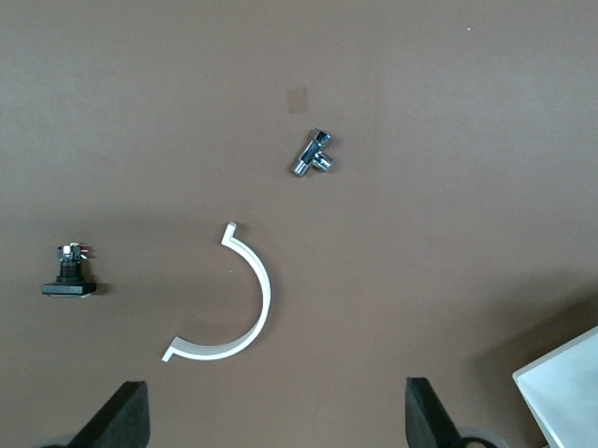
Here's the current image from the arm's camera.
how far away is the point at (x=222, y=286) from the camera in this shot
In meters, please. 0.545 meters.
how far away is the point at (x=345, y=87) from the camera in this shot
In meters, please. 0.505 meters.
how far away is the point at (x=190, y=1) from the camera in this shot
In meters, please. 0.491 meters.
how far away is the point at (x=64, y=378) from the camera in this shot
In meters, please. 0.566 meters.
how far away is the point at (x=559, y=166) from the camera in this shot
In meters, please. 0.519 meters.
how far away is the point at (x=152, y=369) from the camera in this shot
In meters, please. 0.564 meters.
